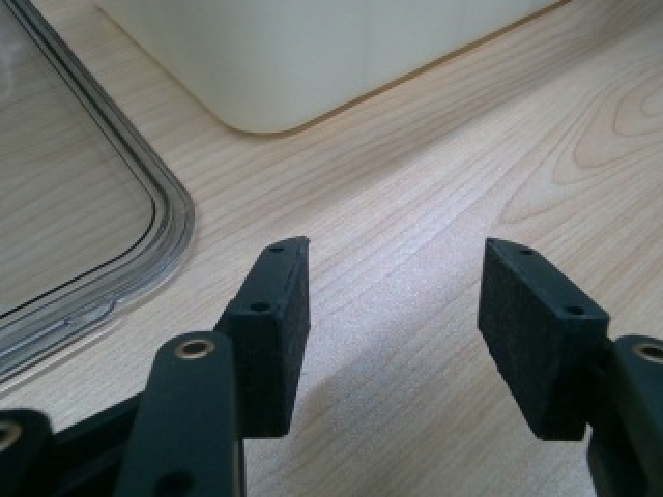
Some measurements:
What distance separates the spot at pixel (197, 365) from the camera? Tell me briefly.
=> Approximately 6.5 centimeters.
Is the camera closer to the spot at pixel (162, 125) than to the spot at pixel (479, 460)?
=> no
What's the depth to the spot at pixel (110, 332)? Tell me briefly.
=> Somewhere near 13.0 centimeters.
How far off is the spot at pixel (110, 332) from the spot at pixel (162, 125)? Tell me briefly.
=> It's about 9.4 centimeters.
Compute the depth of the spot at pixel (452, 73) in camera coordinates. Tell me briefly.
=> 20.8 centimeters or so.
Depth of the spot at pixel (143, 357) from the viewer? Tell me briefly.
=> Estimated at 12.5 centimeters.
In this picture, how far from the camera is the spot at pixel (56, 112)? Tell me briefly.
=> I'd estimate 19.3 centimeters.
